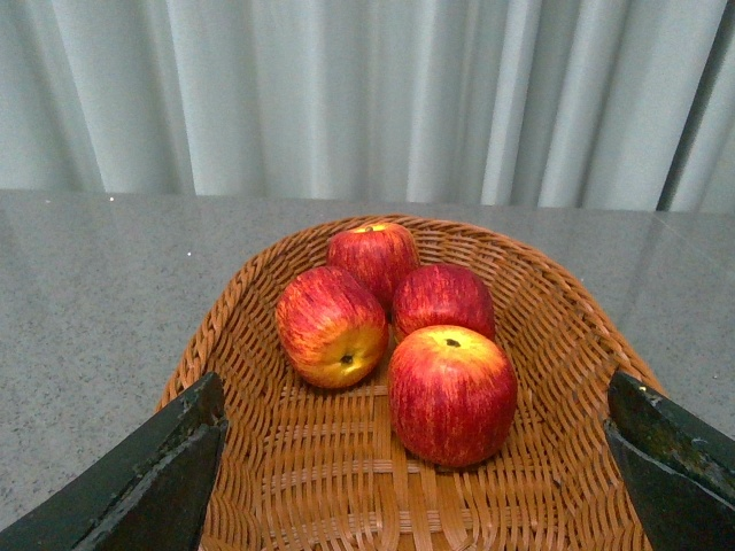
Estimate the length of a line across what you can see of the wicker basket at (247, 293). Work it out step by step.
Actual span ≈ 23.6 cm
Opposite edges: (168, 382), (657, 382)
Span in the image = 657 − 168 = 489 px
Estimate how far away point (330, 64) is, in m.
0.558
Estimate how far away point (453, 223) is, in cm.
39.1
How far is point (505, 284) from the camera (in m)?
0.360
